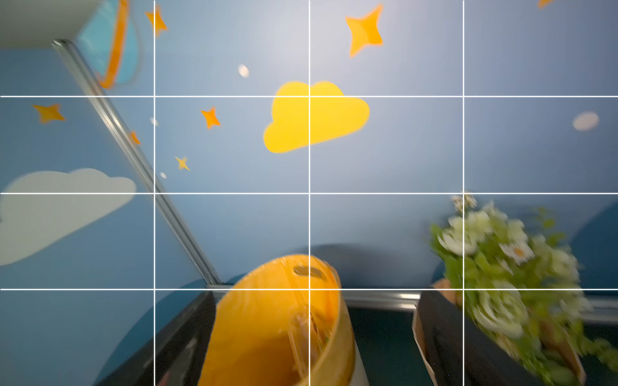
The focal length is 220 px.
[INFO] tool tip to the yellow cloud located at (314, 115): 39.4 cm.
